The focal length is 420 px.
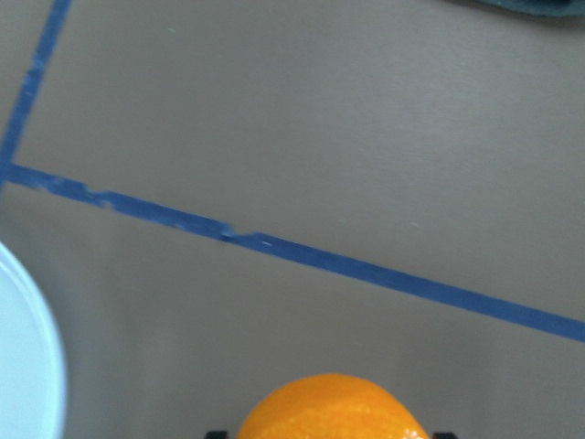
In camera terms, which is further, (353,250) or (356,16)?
(356,16)

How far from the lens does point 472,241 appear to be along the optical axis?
0.218m

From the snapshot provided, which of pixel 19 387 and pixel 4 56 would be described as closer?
pixel 19 387

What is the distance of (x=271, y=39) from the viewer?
236 millimetres

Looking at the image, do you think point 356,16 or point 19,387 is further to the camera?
point 356,16

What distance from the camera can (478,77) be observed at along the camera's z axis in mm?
233

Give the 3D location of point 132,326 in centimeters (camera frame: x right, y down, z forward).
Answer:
(-8.1, 5.4, 21.1)

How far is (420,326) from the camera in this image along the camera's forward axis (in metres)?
0.211

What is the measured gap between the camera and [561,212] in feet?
0.724

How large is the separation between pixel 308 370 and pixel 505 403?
0.318ft

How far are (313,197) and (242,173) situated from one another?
1.56 inches

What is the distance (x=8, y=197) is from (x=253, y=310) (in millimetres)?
143

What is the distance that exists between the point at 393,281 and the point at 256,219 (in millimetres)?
77

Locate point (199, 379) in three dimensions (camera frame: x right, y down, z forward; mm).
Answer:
(-46, 79, 207)

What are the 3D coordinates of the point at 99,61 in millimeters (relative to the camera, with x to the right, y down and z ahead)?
(-108, -87, 234)

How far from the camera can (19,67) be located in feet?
0.769

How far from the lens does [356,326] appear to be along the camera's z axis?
0.211m

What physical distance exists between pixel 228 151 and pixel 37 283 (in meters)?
0.117

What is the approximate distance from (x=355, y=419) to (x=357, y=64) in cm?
17.9

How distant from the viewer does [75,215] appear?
0.221 m

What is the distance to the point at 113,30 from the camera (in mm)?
237
